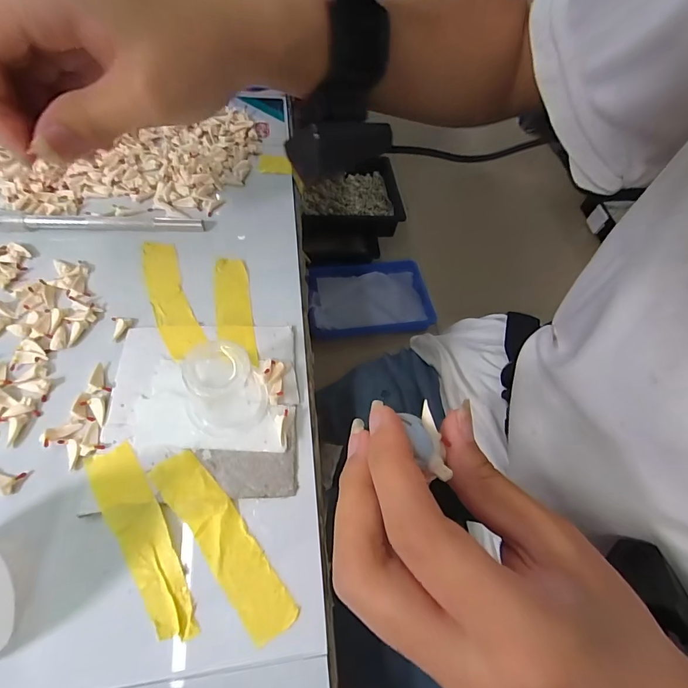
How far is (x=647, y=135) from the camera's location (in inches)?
8.98

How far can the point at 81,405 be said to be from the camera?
0.604 feet

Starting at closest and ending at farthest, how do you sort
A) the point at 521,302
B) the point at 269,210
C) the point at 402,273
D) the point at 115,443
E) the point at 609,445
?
the point at 115,443, the point at 609,445, the point at 269,210, the point at 402,273, the point at 521,302

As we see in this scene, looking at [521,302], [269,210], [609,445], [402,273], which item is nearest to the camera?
[609,445]

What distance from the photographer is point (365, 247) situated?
1.209 metres

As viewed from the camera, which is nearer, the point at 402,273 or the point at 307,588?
the point at 307,588

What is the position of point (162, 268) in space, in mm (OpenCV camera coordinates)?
(-110, -46, 233)

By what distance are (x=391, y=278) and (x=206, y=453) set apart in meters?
1.080

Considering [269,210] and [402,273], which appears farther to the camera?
[402,273]

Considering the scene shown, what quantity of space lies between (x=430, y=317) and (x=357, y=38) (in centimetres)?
95.5

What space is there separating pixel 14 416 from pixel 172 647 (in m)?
0.124

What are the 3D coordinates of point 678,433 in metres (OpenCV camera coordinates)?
(0.160, 0.043, 0.184)

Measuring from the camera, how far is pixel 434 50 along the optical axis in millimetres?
234

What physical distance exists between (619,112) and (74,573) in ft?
1.169

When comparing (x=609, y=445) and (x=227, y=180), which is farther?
(x=227, y=180)

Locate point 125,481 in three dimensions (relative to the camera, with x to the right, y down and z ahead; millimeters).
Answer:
(-95, 60, 168)

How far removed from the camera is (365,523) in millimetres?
121

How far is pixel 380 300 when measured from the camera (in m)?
1.159

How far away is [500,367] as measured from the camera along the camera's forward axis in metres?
0.343

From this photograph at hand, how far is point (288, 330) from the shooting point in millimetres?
220

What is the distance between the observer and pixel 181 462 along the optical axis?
0.572 ft

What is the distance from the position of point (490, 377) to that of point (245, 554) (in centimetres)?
25.5

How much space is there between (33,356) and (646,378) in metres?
0.313
